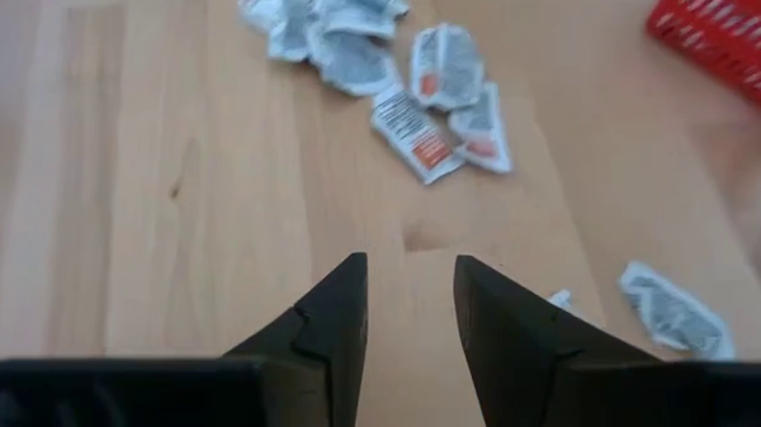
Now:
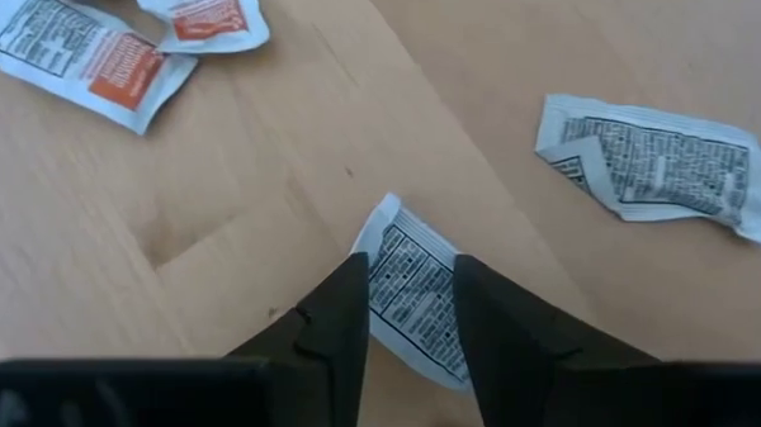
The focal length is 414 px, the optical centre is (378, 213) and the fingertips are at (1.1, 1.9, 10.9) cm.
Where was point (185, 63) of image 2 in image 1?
[458, 160]
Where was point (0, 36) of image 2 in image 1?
[378, 106]
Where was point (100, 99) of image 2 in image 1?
[416, 158]
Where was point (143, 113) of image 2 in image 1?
[432, 174]
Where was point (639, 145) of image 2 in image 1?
[671, 303]
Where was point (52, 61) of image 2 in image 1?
[399, 130]
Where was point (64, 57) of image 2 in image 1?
[405, 131]
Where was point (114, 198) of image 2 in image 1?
[399, 207]
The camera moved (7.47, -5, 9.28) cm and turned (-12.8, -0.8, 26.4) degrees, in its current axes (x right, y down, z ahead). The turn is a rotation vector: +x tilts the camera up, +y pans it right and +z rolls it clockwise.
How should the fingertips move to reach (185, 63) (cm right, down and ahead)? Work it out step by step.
Match in image 1: (458, 160)
Lens distortion: small
Without the rotation = (458, 160) rotated by (12.8, 0.8, -26.4) degrees = (413, 30)
Shift in x = 413 - 185 = 228 px
Pixels from centre = 413 - 378 = 35 px
Depth = (focal length × move right - pixels from centre × move ahead) / shift = (414 × 7.47 - 35 × 9.28) / 228 = (3092.58 - 324.8) / 228 = 2767.78 / 228 = 12.1 cm
Right of the camera = (x - centre x) × depth / focal length = (185 - 378) × 12.1 / 414 = -5.6 cm
Down from the camera = (y - centre y) × depth / focal length = (63 - 213) × 12.1 / 414 = -4.4 cm
From the fingertips = (right, down, depth) - fingertips = (-5.6, -4.4, 12.1) - (1.1, 1.9, 10.9) = (-6.7, -6.3, 1.2) cm
Between the fingers? no
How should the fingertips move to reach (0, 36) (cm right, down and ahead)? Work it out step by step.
Match in image 1: (378, 106)
Lens distortion: small
Without the rotation = (378, 106) rotated by (12.8, 0.8, -26.4) degrees = (310, 14)
Shift in x = 310 - 0 = 310 px
Pixels from centre = 310 - 378 = -68 px
Depth = (focal length × move right - pixels from centre × move ahead) / shift = (414 × 7.47 - (-68) × 9.28) / 310 = (3092.58 - (-631.04)) / 310 = 3723.62 / 310 = 12.0 cm
Right of the camera ≈ -11.1 cm
Down from the camera ≈ -5.2 cm
From the fingertips = (right, down, depth) - fingertips = (-11.1, -5.2, 12.0) - (1.1, 1.9, 10.9) = (-12.2, -7.1, 1.1) cm
Between the fingers? no
